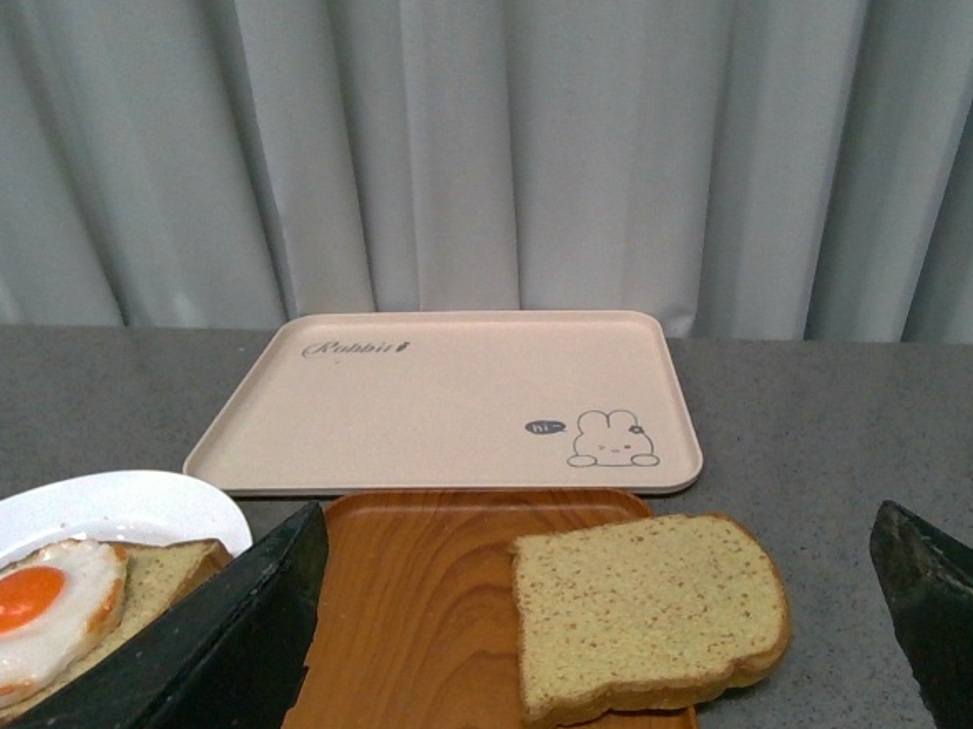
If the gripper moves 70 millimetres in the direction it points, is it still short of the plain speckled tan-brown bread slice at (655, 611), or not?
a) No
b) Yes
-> b)
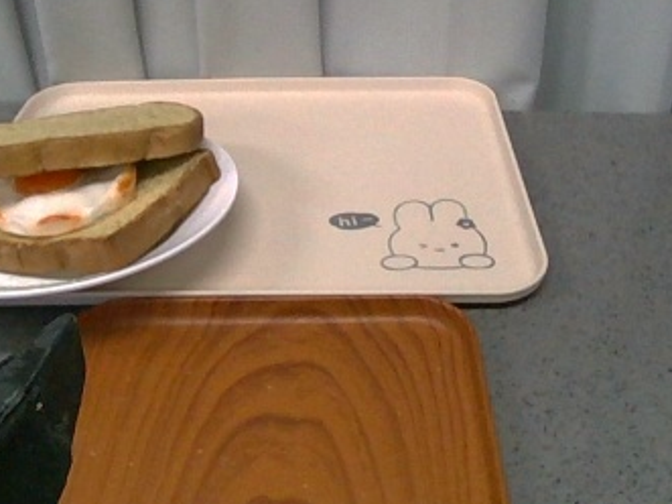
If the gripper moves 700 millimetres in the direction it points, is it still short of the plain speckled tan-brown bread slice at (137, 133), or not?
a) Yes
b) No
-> b)
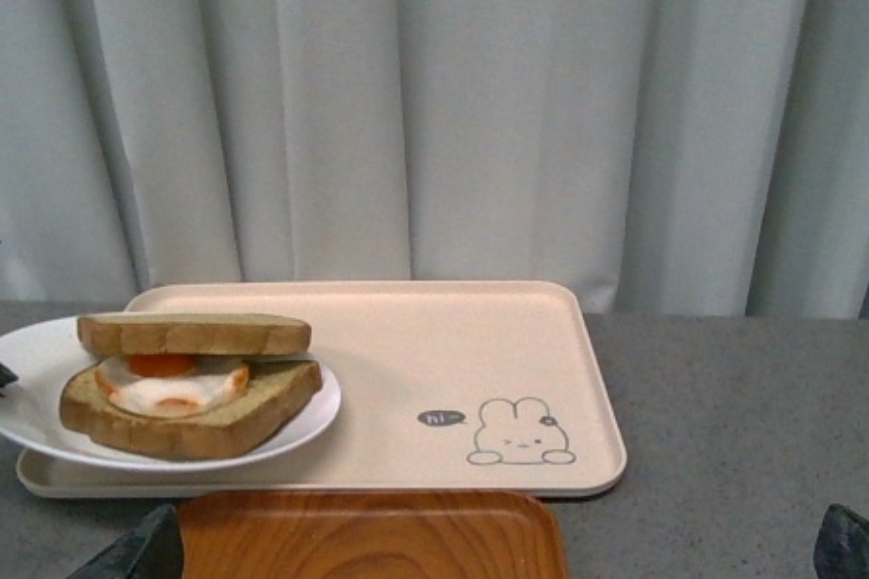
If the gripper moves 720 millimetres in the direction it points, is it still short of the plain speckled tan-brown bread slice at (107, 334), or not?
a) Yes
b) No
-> b)
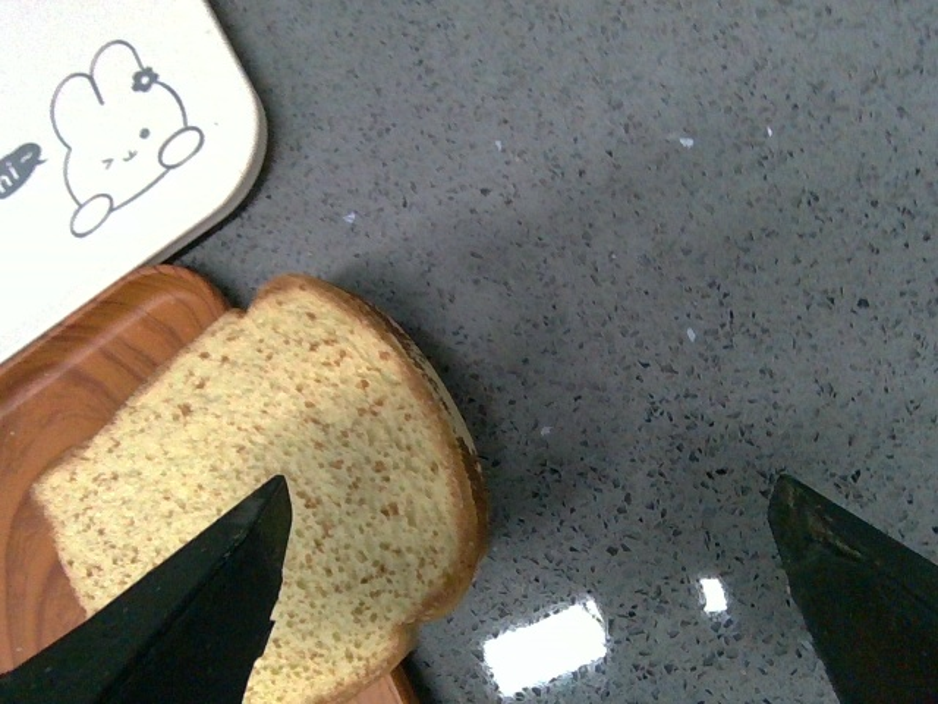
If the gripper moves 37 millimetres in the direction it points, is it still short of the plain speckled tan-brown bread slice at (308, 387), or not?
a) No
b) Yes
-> b)
